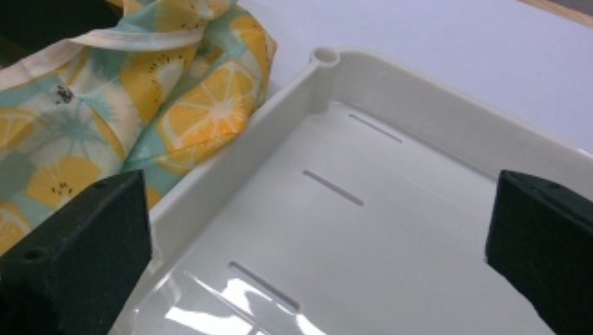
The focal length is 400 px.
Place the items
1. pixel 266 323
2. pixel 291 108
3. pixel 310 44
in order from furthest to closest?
pixel 310 44 → pixel 291 108 → pixel 266 323

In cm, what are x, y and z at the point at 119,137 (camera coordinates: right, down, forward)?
(-6.8, -1.1, 14.8)

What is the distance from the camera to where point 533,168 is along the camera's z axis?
21.0 centimetres

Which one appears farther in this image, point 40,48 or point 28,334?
point 40,48

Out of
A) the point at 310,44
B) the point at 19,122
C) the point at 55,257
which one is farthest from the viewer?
the point at 310,44

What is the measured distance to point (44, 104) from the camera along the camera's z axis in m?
0.139

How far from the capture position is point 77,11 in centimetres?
18.1

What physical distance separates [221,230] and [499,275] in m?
0.131

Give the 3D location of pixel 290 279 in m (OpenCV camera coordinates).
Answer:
(-0.003, 0.048, 0.169)

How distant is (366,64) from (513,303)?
0.138 metres

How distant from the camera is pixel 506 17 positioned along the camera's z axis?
346mm

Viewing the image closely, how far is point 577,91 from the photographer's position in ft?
0.955

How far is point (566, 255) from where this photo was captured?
0.251ft

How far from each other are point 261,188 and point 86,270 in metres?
0.130

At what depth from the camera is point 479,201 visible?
0.697 feet

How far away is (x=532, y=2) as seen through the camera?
405 millimetres

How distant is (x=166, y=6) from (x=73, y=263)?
12.1 centimetres

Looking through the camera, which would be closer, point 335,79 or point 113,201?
point 113,201

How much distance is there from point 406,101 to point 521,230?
146 mm

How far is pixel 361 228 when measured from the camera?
0.626 ft

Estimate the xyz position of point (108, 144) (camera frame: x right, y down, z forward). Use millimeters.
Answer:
(-71, -9, 147)

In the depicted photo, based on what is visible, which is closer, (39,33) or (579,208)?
(579,208)

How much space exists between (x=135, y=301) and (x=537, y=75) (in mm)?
307
